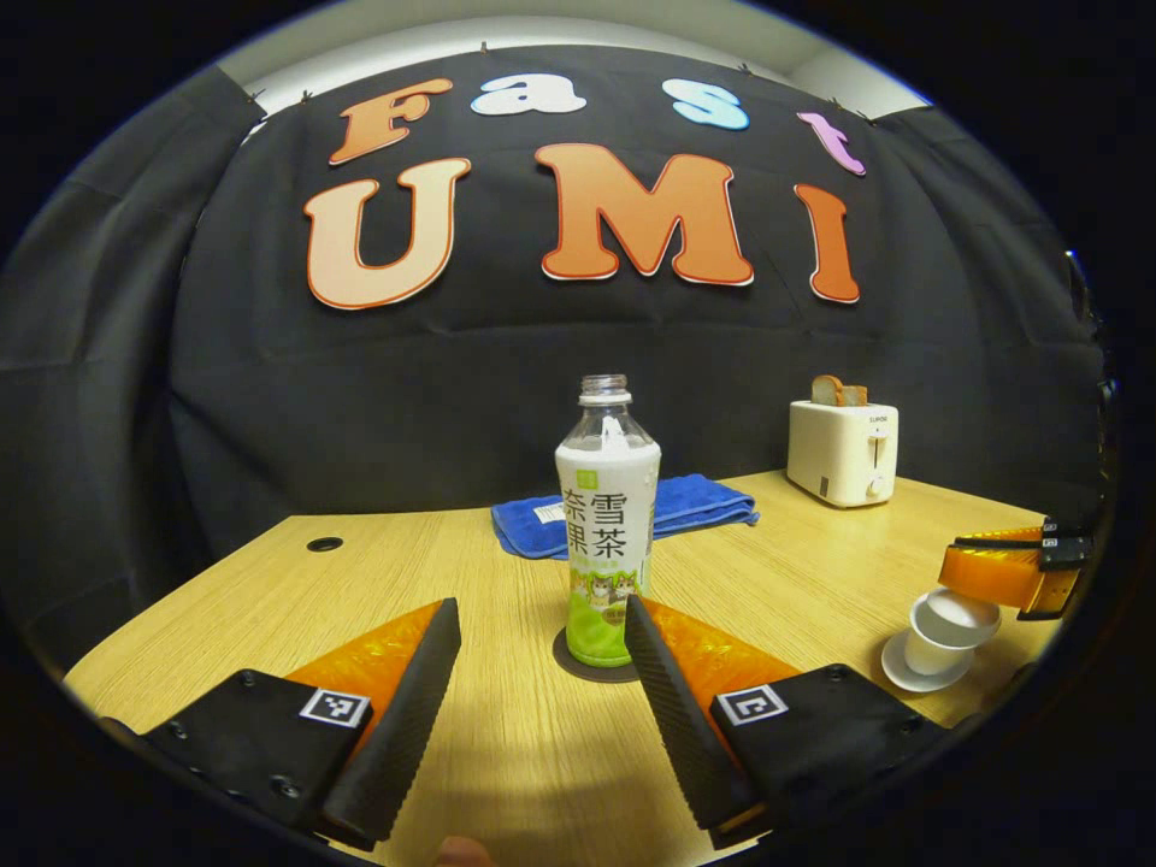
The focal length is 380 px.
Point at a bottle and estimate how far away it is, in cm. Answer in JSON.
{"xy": [611, 453], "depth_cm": 19.8}
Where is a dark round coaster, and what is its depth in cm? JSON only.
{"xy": [605, 676], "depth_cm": 21.8}
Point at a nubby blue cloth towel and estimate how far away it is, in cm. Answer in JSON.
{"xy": [696, 501], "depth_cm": 50.6}
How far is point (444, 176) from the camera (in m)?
0.530
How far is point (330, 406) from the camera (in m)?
0.610
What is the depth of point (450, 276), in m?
0.568
